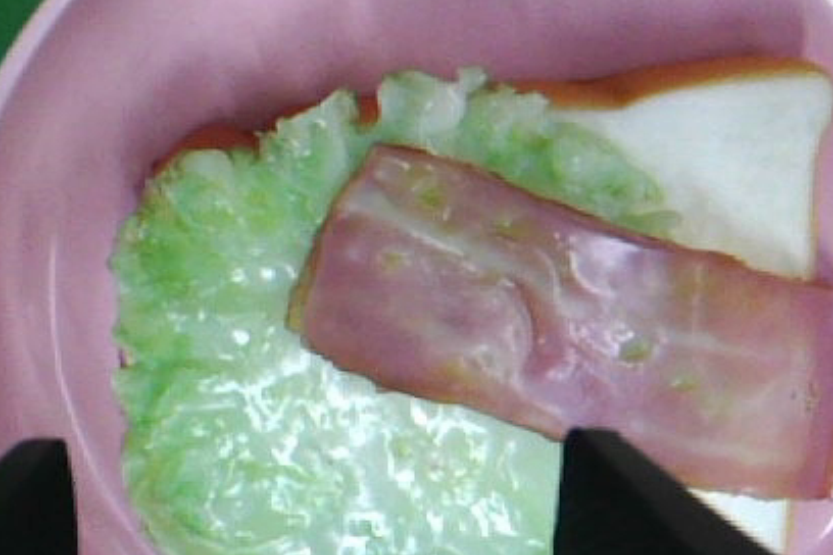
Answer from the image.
Operator: What's the distance to the bacon strip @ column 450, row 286 from the camera position? Roughly is fine.
Robot: 18 cm.
Operator: Horizontally speaking, is the bacon strip right of the tool tip? Return a boolean.
Robot: True
